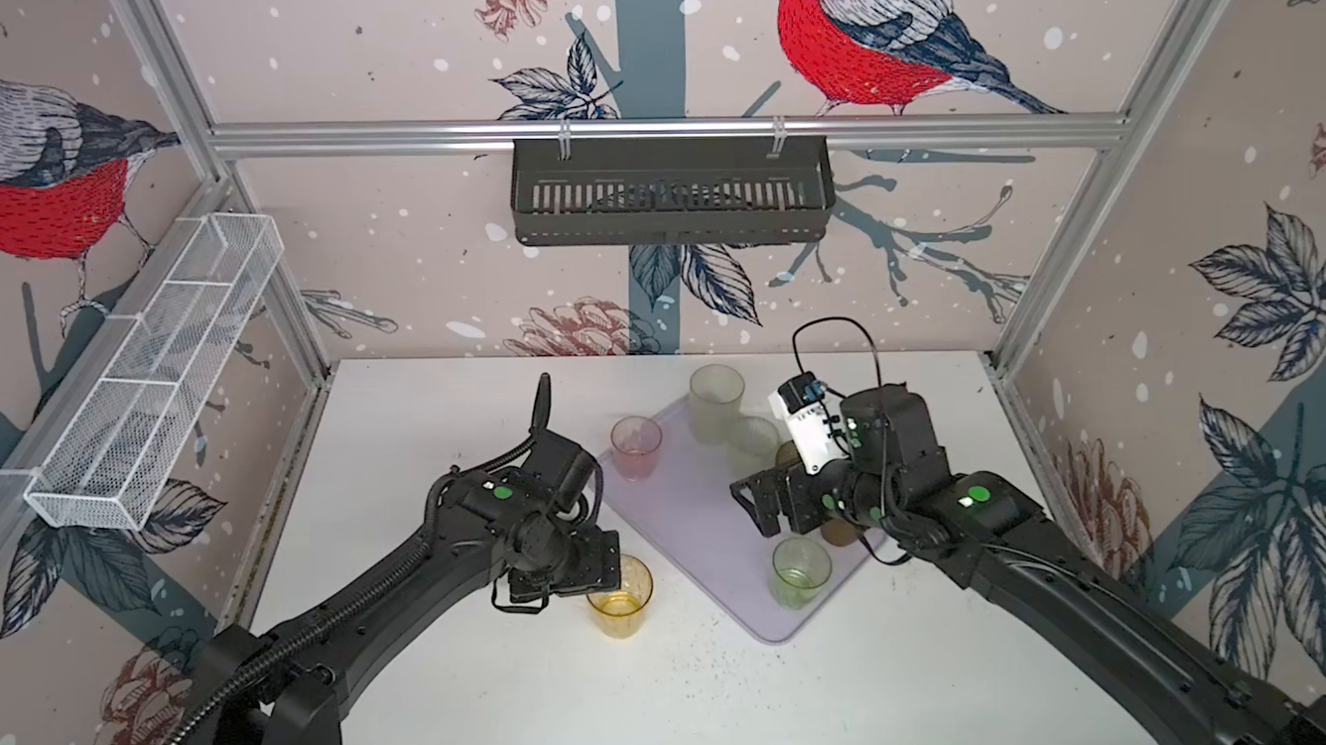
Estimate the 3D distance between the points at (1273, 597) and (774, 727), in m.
0.534
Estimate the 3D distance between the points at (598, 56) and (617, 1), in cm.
6.5
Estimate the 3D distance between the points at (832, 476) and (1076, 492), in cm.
63.0
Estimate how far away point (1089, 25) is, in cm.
86.4
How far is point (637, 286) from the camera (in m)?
1.159
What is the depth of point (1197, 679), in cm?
43.7
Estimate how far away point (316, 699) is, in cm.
42.2
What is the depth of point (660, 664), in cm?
89.8
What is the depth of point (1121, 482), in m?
0.973
